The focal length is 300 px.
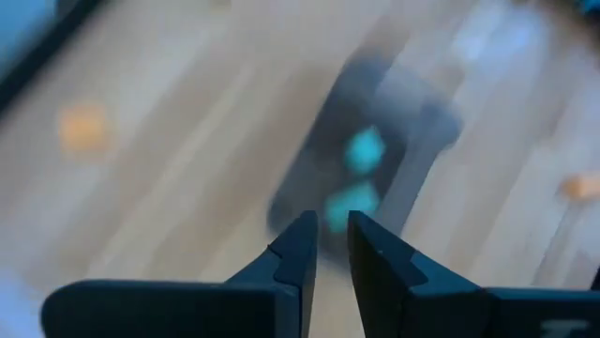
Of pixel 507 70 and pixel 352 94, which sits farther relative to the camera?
pixel 507 70

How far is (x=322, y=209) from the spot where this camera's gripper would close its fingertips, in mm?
252

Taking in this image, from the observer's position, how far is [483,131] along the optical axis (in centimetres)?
41.7

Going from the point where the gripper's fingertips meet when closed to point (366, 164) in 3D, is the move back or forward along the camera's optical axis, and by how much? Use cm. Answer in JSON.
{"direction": "forward", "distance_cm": 23.1}

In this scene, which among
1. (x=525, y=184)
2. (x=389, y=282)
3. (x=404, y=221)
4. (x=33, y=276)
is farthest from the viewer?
(x=525, y=184)

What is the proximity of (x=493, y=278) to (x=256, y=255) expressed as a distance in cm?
32.4

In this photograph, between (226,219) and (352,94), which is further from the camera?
(352,94)

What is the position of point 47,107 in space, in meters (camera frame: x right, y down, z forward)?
(-0.256, -0.065, 0.301)

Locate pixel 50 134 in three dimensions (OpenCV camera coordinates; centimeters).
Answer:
(-25.3, -3.7, 30.1)

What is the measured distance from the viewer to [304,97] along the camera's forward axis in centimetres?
36.3

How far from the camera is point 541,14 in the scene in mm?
451

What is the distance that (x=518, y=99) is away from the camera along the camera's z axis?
17.07 inches

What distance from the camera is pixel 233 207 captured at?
0.34 metres

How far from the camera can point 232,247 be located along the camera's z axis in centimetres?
33.6

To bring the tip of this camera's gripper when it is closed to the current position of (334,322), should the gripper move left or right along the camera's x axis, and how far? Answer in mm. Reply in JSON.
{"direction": "right", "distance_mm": 27}

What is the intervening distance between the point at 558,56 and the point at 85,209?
0.66 m

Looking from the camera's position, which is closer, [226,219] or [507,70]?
[226,219]

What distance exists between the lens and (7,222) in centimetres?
28.9

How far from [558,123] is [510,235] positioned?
0.19 meters

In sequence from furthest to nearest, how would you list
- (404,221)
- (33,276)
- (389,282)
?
1. (404,221)
2. (33,276)
3. (389,282)

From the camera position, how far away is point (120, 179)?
0.31 metres

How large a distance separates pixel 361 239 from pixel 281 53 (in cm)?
32.2

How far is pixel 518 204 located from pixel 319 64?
34.0 cm

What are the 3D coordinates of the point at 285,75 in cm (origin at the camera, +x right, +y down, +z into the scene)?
(-2.0, -11.4, 35.9)

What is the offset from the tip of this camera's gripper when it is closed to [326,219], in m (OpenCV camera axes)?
(0.018, 0.037, 0.251)

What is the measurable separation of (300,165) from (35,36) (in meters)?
0.29

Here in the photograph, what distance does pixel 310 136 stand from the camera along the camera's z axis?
36.2 centimetres
